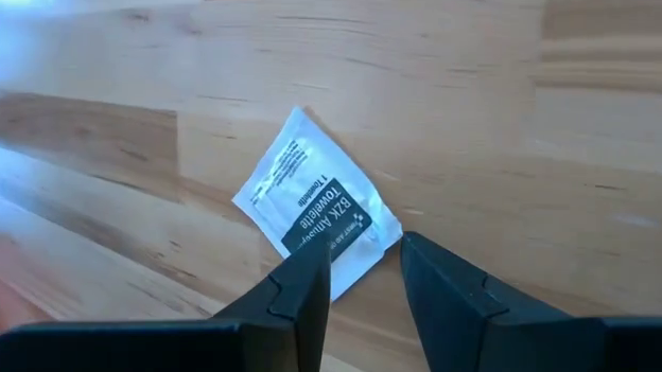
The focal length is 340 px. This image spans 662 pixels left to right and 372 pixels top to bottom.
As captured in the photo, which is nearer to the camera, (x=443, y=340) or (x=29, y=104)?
(x=443, y=340)

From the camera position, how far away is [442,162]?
0.305ft

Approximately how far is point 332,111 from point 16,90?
0.215m

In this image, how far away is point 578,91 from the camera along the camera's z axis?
7.5 centimetres

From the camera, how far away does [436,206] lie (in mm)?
96

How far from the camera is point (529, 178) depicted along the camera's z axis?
83 mm

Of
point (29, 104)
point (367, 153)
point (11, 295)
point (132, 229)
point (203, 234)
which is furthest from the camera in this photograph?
point (11, 295)

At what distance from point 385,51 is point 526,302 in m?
0.070

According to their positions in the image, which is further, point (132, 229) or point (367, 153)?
point (132, 229)

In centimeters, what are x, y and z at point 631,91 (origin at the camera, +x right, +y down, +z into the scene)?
(6.3, -2.0, 7.0)

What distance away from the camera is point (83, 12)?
6.23 inches

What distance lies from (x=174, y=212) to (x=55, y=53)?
0.354ft

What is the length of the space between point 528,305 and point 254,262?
10.2 centimetres

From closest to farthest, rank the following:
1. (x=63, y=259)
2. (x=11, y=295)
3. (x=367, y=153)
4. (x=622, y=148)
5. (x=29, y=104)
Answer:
(x=622, y=148) → (x=367, y=153) → (x=29, y=104) → (x=63, y=259) → (x=11, y=295)

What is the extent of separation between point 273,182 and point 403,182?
0.157 ft

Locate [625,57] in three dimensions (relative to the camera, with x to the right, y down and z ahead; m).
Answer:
(0.061, -0.027, 0.070)

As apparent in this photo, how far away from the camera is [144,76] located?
0.147m

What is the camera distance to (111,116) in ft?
0.539

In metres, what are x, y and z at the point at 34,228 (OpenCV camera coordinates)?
(-0.202, 0.029, 0.237)

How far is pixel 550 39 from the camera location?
0.075m

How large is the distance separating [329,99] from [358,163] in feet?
0.071

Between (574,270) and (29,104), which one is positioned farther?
(29,104)

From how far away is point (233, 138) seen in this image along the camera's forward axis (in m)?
0.129
